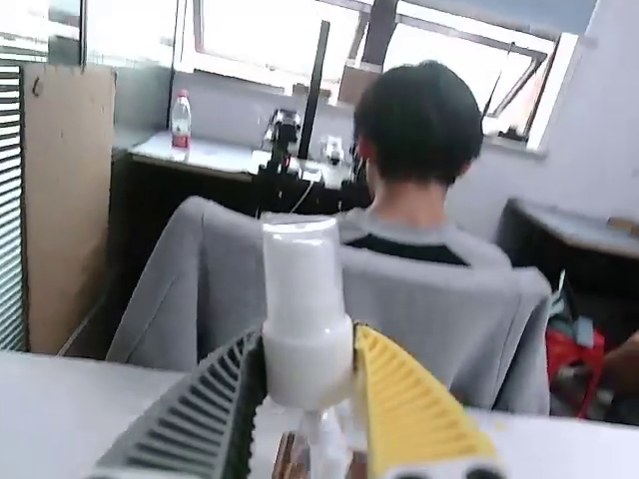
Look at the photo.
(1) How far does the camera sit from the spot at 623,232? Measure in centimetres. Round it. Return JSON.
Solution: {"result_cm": 210}
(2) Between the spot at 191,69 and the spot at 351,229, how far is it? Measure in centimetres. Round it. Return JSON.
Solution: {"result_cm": 183}
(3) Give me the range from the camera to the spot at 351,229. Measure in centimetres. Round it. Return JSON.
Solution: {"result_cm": 61}
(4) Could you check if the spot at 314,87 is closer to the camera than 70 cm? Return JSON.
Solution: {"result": false}
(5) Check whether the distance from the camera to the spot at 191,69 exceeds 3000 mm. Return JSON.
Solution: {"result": false}
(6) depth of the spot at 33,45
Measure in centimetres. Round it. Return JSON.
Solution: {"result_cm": 87}
